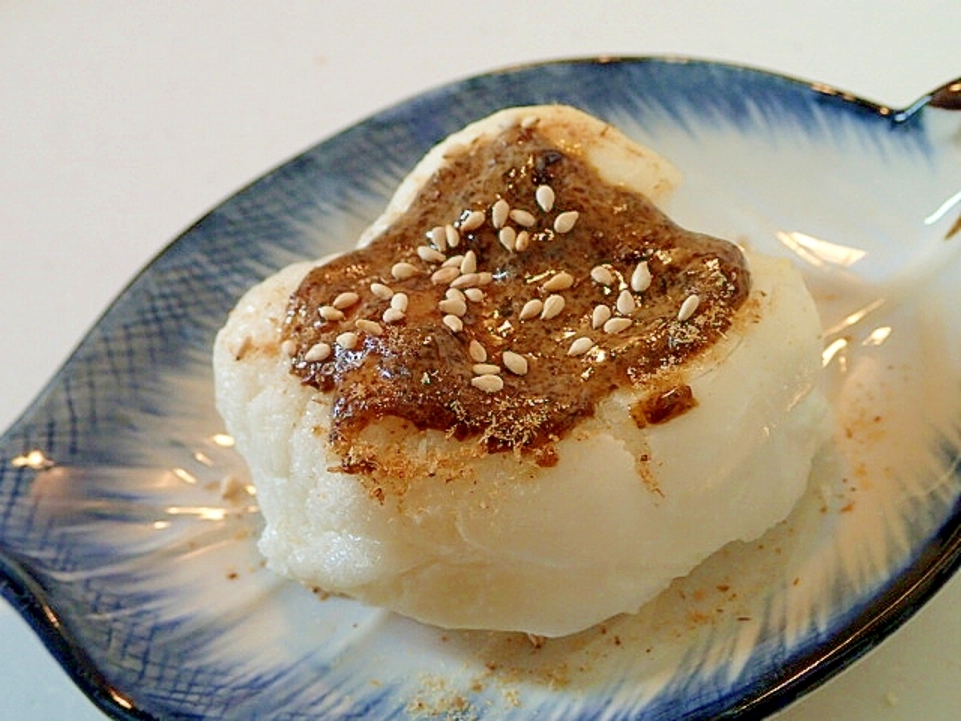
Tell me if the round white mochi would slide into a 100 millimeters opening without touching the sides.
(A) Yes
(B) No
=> A
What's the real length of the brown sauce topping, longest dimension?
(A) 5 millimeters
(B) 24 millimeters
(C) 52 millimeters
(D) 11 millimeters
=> C
